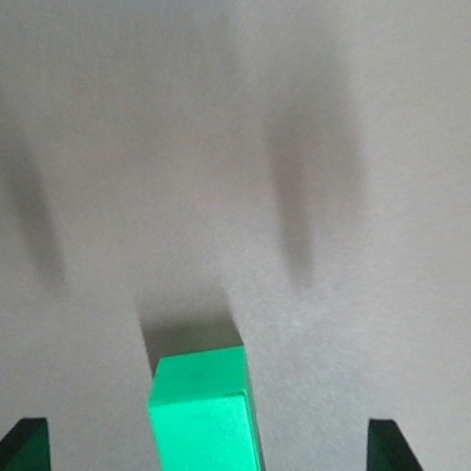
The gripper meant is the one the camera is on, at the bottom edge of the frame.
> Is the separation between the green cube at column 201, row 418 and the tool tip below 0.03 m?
Yes.
